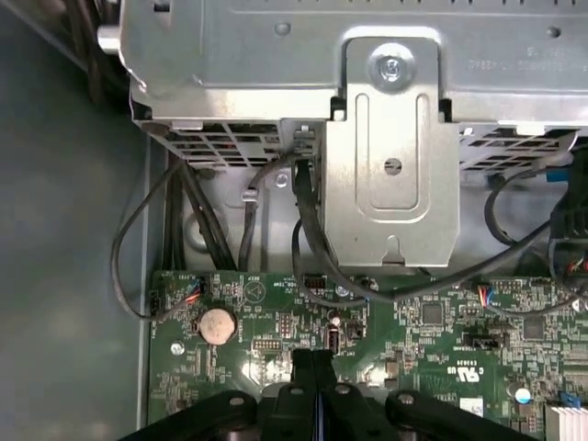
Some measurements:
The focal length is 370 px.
1. Give me the range from the camera to the metal drive cage at x=390, y=175. (Unit: inches) Leave out the unit.
5.1
2. Which of the point at x=462, y=169 or the point at x=365, y=133 is the shorter distance from the camera?
point at x=365, y=133
3. Looking at this photo, is the point at x=342, y=59 or the socket mid-motherboard at x=432, y=357 farther from where the picture was taken?
socket mid-motherboard at x=432, y=357
